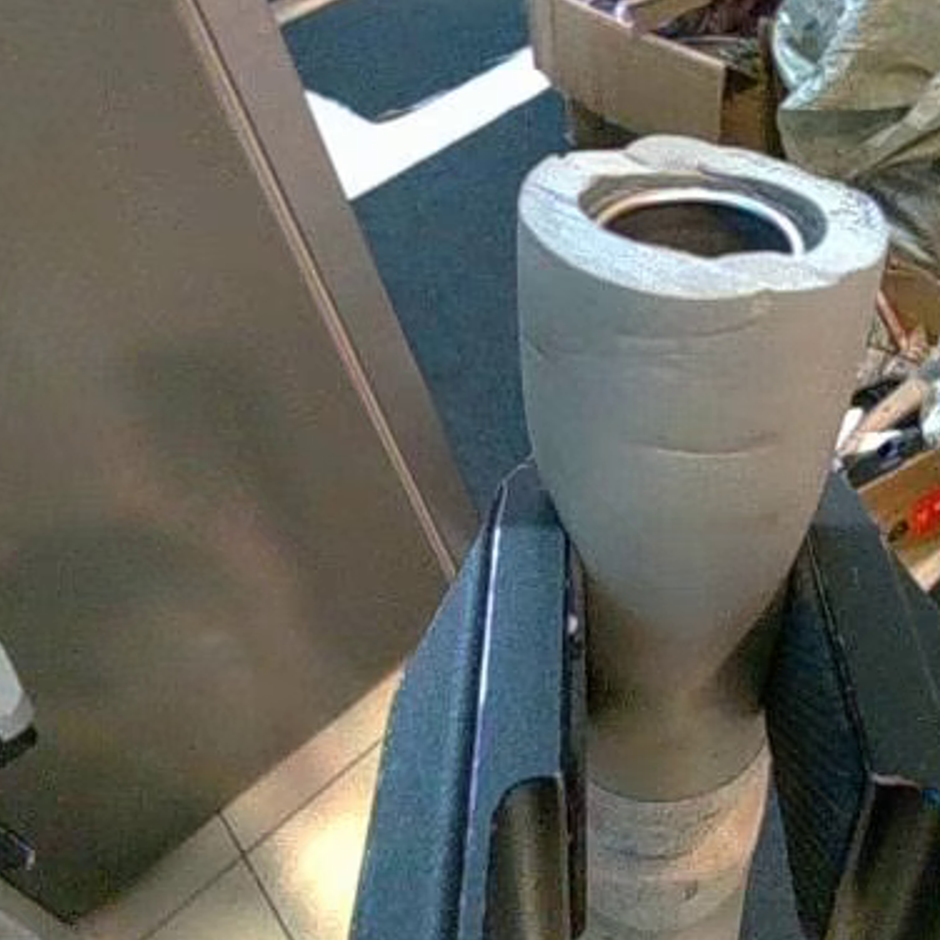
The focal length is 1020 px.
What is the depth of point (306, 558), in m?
0.95
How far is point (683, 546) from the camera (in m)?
0.07
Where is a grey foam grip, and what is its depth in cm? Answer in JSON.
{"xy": [686, 376], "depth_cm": 6.7}
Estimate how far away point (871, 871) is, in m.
0.07
